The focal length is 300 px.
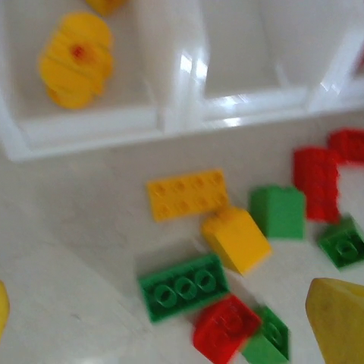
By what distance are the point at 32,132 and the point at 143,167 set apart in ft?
0.30

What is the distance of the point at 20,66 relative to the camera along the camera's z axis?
0.725ft

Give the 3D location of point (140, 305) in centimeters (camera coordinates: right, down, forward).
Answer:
(-3.3, 9.7, 23.0)

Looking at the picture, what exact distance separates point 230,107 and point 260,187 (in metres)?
0.07

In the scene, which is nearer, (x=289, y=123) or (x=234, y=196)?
(x=234, y=196)

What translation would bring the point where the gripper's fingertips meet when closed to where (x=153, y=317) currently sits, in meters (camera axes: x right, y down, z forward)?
(-0.013, 0.061, 0.119)

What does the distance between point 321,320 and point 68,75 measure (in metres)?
0.20

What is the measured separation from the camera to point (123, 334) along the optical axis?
22.4 cm

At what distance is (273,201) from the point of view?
0.24 meters

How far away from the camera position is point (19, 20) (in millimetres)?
223

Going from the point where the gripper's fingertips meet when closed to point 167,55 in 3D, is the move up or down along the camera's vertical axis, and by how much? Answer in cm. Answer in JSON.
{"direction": "up", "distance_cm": 11.5}

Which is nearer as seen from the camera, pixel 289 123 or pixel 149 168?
pixel 149 168

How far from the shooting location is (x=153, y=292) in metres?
0.21

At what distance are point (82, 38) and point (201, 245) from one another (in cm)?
18.2

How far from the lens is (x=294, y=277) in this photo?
0.27m

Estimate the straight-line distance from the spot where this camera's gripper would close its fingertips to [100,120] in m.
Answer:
0.13

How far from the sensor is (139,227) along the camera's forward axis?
23.6 centimetres

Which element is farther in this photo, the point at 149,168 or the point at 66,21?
the point at 149,168

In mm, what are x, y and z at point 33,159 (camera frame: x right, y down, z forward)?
(-113, -17, 217)

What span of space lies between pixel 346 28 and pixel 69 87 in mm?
193

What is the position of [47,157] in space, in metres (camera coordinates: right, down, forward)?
(-0.103, -0.019, 0.221)

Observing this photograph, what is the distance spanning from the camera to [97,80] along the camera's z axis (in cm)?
21.0

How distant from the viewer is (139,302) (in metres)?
0.23

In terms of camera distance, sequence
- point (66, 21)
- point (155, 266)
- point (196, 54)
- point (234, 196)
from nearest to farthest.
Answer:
point (196, 54), point (66, 21), point (155, 266), point (234, 196)

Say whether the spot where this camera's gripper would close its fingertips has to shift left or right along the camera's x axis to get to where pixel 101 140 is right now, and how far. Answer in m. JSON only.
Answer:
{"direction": "left", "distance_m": 0.047}

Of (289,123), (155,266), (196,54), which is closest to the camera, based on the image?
(196,54)

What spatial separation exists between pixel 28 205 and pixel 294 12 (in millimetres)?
257
